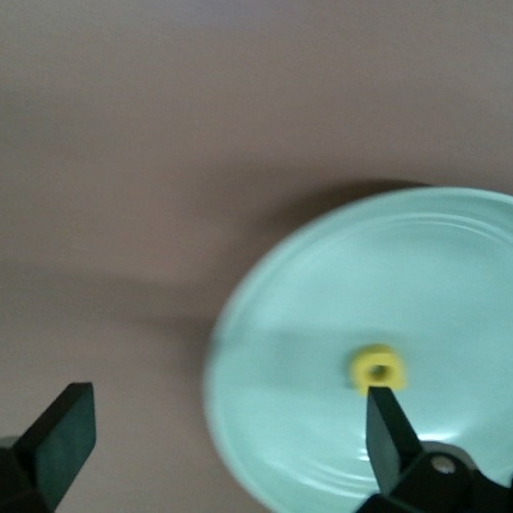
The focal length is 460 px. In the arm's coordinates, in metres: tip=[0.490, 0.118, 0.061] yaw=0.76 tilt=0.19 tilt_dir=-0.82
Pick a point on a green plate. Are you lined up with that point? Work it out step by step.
Green plate: at (505, 312)
Spot straight below the gripper: (239, 326)
Offset right in the picture ~ 0.128 m
Offset up in the picture ~ -0.002 m
Picture right, in the arm's axes = (cos(yaw), sin(yaw)) = (cos(0.76), sin(0.76)) = (0.725, 0.689)
Picture up, in the arm's axes = (-sin(yaw), cos(yaw)) = (-0.689, 0.725)
Move = offset right * picture right + offset up * picture up = 0.128 * (0.725, 0.689) + (-0.002) * (-0.689, 0.725) = (0.094, 0.087) m
New position = tip + move = (0.490, 0.118) + (0.094, 0.087) = (0.584, 0.205) m
Distance to move = sqrt(0.094**2 + 0.087**2) = 0.128 m
Lined up (within 0.02 m)? 0.128 >= 0.02, so no
